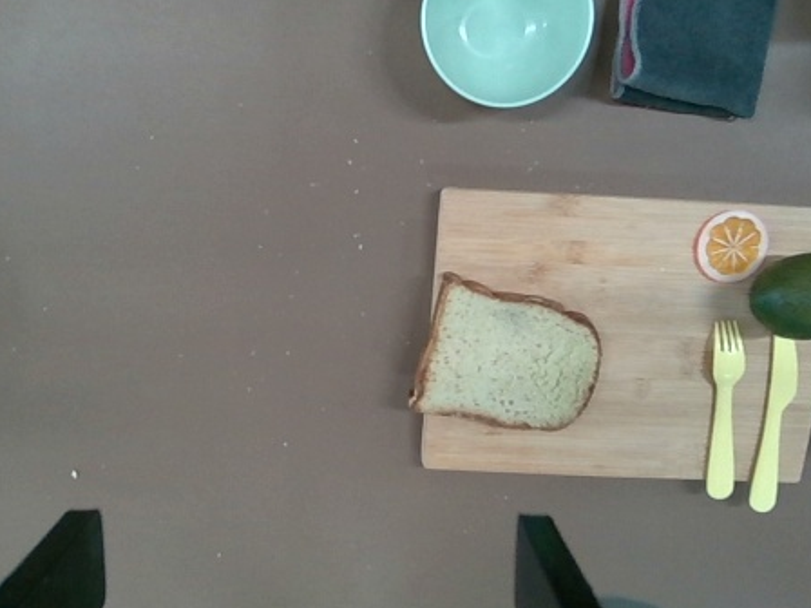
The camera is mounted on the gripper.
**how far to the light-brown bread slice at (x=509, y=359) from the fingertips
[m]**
Around 0.416 metres.

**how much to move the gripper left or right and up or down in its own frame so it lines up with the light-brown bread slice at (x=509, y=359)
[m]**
Right 0.131 metres; down 0.052 metres.

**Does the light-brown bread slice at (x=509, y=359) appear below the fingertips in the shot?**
No.

